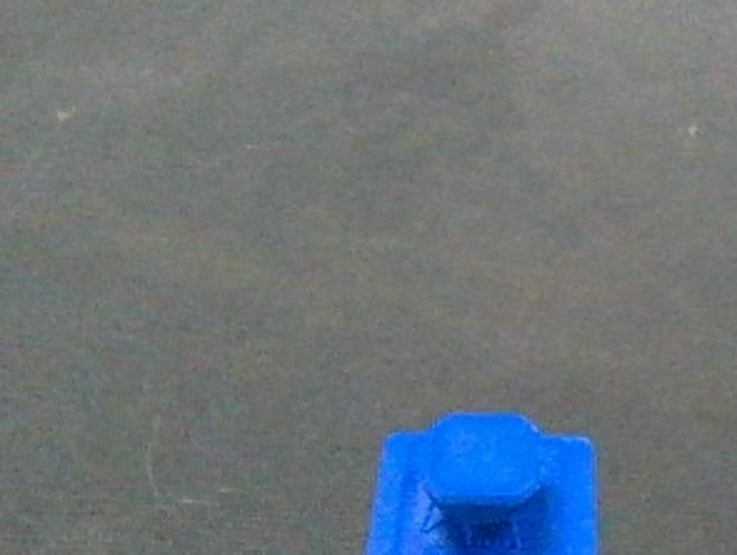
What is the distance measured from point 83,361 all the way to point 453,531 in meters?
0.197

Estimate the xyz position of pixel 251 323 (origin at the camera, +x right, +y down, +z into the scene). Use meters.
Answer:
(-0.039, 0.017, 0.360)

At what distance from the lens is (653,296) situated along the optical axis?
35.4 centimetres

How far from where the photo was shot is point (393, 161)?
0.444 meters

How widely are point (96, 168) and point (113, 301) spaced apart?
0.315 feet

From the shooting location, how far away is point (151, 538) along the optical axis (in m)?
0.286

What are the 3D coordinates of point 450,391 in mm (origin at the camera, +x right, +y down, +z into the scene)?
(26, 36, 323)

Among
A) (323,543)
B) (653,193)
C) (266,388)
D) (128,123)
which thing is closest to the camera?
(323,543)

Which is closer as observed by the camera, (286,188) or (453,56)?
(286,188)

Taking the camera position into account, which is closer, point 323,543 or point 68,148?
point 323,543

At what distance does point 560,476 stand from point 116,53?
40.8cm

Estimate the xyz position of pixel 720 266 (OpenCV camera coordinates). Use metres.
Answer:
(0.130, -0.005, 0.366)

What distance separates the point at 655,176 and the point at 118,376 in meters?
0.227

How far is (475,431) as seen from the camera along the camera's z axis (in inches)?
7.17

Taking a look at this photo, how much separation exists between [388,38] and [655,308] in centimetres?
25.2

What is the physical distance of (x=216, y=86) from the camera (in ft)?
1.672

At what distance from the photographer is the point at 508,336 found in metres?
0.342

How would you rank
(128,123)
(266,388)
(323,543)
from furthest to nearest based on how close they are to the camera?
(128,123), (266,388), (323,543)

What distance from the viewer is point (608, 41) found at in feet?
1.752

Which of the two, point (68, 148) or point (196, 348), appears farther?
point (68, 148)

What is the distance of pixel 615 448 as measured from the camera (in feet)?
0.969

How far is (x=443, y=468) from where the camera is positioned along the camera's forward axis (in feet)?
0.586

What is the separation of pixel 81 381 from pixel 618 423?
0.171 metres
